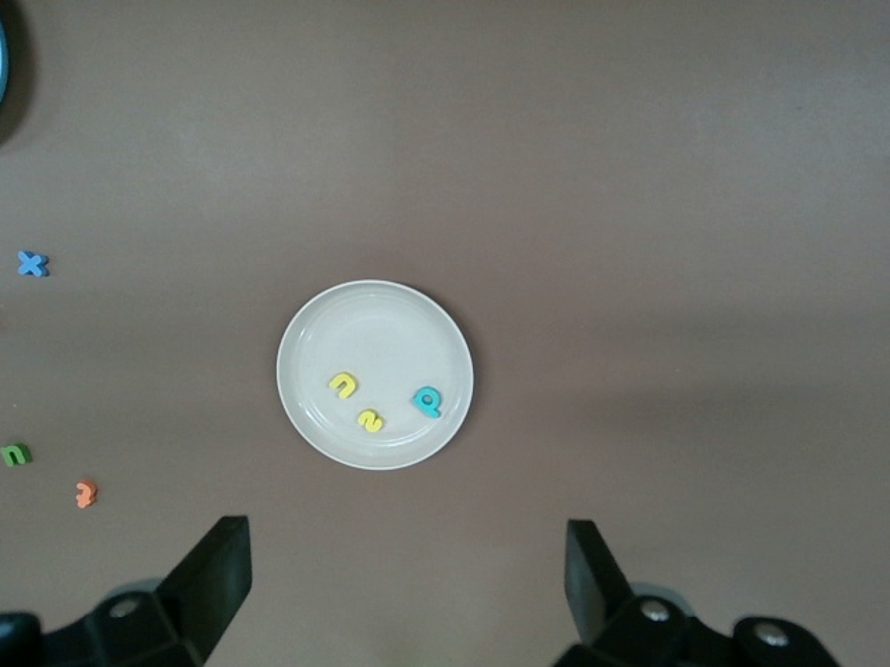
Question: what's the side-to-side gap from the fingers to the plate located at x=376, y=364
Answer in mm.
Answer: 60 to the left

Question: What's the distance to the plate located at x=376, y=364 from the camera position? Answer in mm. Just the number.
Answer: 556

